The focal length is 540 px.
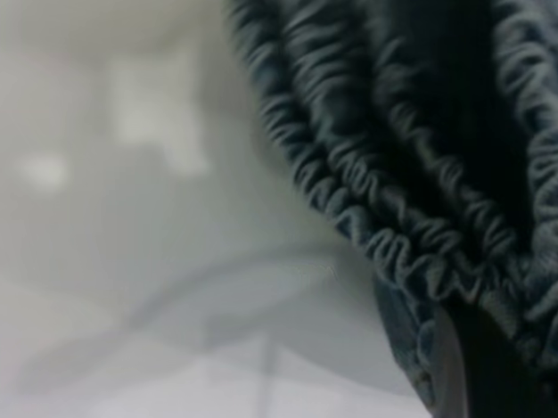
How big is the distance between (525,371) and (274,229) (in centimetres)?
16.8

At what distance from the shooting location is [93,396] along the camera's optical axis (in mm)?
237

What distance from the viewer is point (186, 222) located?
0.801 feet

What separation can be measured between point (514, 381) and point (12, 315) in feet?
0.646

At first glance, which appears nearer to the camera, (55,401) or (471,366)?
(471,366)

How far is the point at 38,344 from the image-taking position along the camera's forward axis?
22.7cm

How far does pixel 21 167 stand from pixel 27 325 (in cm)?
6.5

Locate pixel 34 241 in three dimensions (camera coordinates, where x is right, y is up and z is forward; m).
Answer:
(-0.099, -0.013, 0.223)

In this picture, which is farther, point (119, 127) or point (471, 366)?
point (119, 127)

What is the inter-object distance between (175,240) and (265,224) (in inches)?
1.67

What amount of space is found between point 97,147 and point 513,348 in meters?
0.180

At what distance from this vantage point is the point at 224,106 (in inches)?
9.61

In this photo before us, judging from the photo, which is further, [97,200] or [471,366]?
[97,200]

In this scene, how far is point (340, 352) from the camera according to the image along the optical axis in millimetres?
278

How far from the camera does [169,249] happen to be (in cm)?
24.3

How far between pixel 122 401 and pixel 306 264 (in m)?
0.103

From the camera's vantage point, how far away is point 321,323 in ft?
0.891

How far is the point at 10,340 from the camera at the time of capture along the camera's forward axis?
223 mm

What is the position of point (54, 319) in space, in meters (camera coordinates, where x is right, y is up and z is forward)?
(-0.093, -0.046, 0.229)

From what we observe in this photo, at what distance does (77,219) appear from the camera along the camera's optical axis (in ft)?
0.749

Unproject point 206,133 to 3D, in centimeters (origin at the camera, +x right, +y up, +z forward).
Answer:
(-3.2, 3.4, 24.3)
